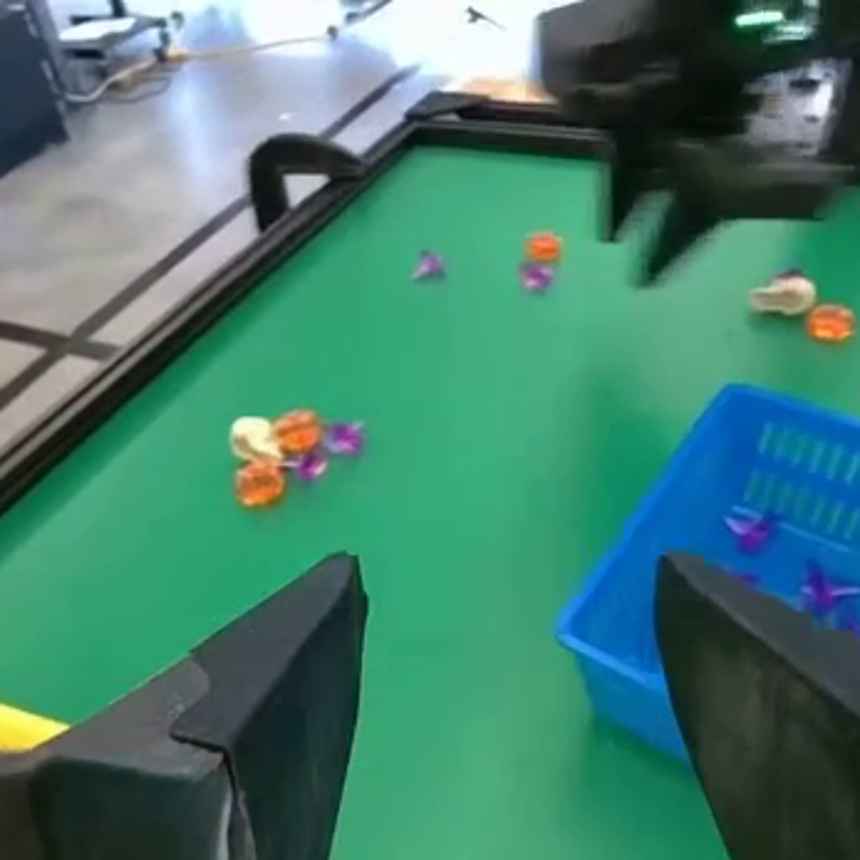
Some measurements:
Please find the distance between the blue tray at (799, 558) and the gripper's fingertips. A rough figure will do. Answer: About 26 cm
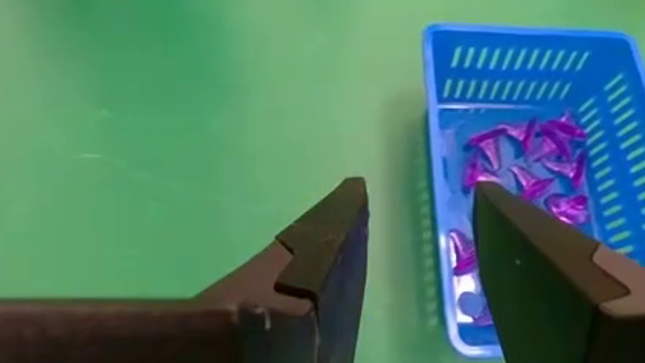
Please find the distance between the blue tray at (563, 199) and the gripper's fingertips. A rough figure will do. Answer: About 18 cm
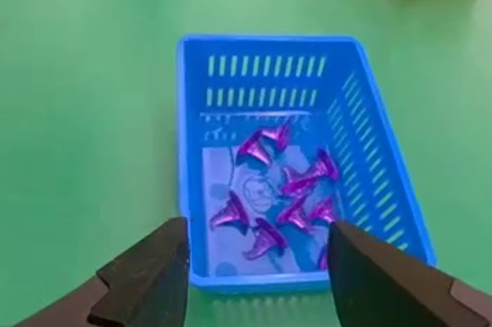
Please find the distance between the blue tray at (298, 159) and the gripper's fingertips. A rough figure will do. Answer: About 19 cm
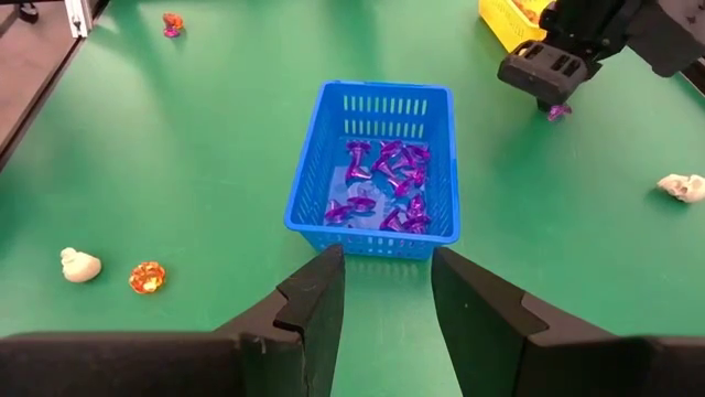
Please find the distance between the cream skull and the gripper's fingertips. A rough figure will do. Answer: About 26 cm
